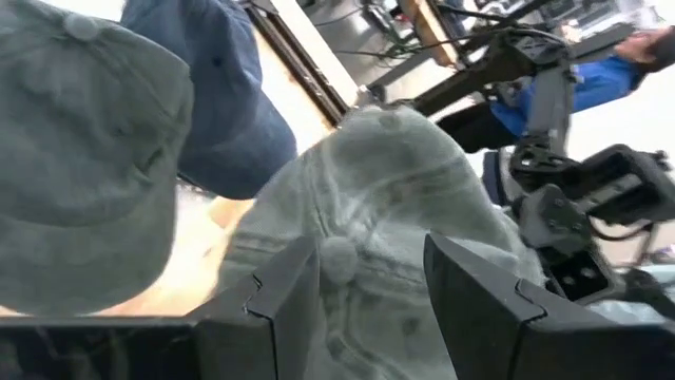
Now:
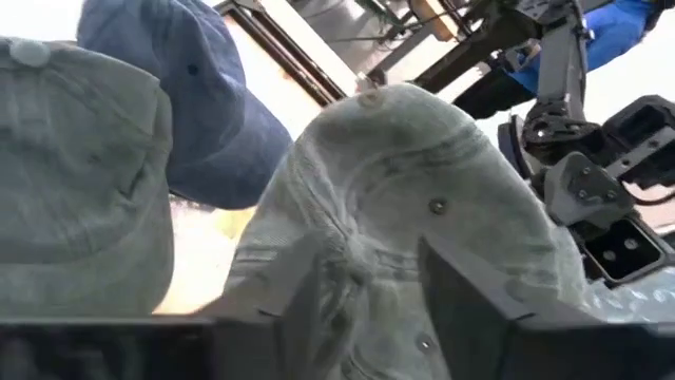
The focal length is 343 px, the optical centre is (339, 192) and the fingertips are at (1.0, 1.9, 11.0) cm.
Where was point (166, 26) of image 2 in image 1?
[199, 19]
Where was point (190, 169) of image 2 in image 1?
[200, 155]
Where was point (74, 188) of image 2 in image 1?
[97, 158]
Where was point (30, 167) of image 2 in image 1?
[62, 133]
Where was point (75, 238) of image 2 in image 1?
[93, 205]
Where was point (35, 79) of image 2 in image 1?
[80, 52]
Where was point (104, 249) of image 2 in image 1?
[116, 219]
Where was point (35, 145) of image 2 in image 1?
[69, 113]
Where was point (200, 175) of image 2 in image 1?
[208, 162]
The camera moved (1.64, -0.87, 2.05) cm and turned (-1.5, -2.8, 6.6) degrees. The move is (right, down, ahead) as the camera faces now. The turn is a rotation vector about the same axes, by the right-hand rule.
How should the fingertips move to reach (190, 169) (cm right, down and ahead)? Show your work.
Match in image 1: (200, 155)
Lens distortion: small
Corrected for the turn = (200, 155) rotated by (1.5, 2.8, -6.6) degrees = (215, 162)
Parallax in x = 215 - 190 = 25 px
Pixels from centre = 215 - 339 = -124 px
Depth = (focal length * move right - pixels from centre * move ahead) / parallax = (343 * 1.64 - (-124) * 2.05) / 25 = (562.52 - (-254.2)) / 25 = 816.72 / 25 = 32.7 cm
Right of the camera ~ -14.4 cm
Down from the camera ~ -2.2 cm
From the fingertips = (right, down, depth) - fingertips = (-14.4, -2.2, 32.7) - (1.0, 1.9, 11.0) = (-15.4, -4.1, 21.7) cm
Between the fingers? no
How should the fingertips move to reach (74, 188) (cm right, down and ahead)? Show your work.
Match in image 1: (97, 158)
Lens distortion: small
Corrected for the turn = (97, 158) rotated by (1.5, 2.8, -6.6) degrees = (118, 176)
Parallax in x = 118 - 74 = 44 px
Pixels from centre = 118 - 339 = -221 px
Depth = (focal length * move right - pixels from centre * move ahead) / parallax = (343 * 1.64 - (-221) * 2.05) / 44 = (562.52 - (-453.05)) / 44 = 1015.57 / 44 = 23.1 cm
Right of the camera ~ -18.1 cm
Down from the camera ~ -0.3 cm
From the fingertips = (right, down, depth) - fingertips = (-18.1, -0.3, 23.1) - (1.0, 1.9, 11.0) = (-19.1, -2.2, 12.1) cm
Between the fingers? no
